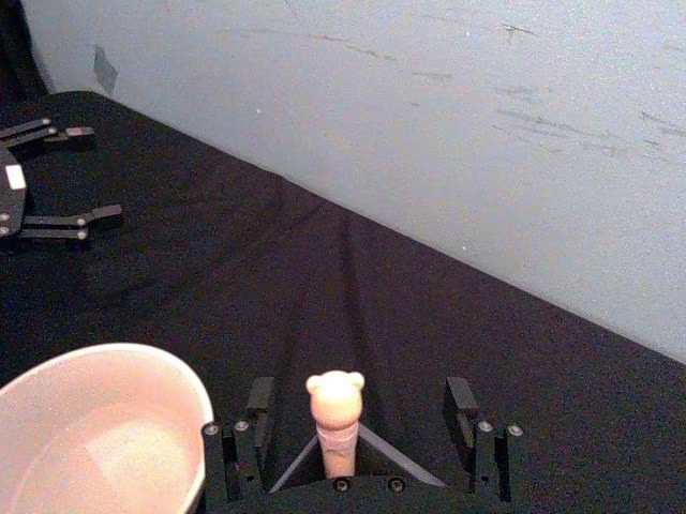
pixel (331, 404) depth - 0.148 meters.
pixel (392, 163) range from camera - 0.440 meters.
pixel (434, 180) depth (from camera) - 0.422 meters.
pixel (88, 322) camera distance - 0.361 meters.
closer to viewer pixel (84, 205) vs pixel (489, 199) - Pixel (489, 199).
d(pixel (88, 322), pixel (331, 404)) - 0.302 meters.
